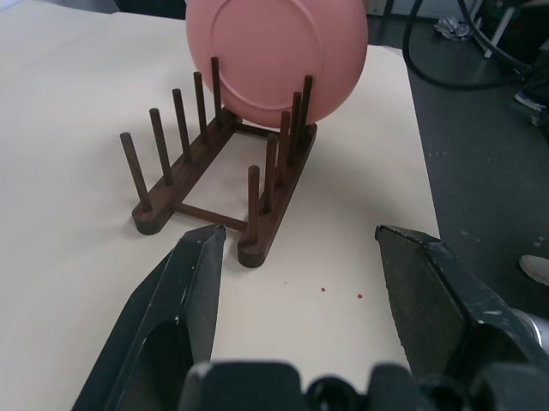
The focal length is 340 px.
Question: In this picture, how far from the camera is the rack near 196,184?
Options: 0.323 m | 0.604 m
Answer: 0.323 m

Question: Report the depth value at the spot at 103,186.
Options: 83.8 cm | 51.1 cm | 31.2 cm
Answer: 31.2 cm

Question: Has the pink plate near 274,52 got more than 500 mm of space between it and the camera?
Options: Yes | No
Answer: No

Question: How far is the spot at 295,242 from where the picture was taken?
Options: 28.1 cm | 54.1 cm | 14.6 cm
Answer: 28.1 cm

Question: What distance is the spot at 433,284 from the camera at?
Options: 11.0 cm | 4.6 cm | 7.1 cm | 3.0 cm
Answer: 7.1 cm

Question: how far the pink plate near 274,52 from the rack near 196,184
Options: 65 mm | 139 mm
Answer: 139 mm

